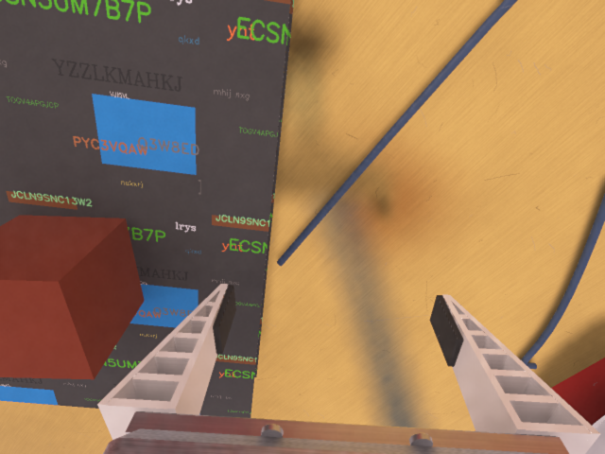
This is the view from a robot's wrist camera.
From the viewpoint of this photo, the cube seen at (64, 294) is 9.9 cm away.
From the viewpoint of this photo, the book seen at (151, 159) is 12.2 cm away.
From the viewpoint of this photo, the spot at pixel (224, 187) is 12.7 cm away.
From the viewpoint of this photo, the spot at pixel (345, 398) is 23.0 cm away.
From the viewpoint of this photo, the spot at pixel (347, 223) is 16.8 cm away.
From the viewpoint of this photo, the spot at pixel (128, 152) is 12.1 cm away.
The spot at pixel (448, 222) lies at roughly 16.8 cm from the camera.
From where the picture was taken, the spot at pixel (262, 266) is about 14.4 cm away.
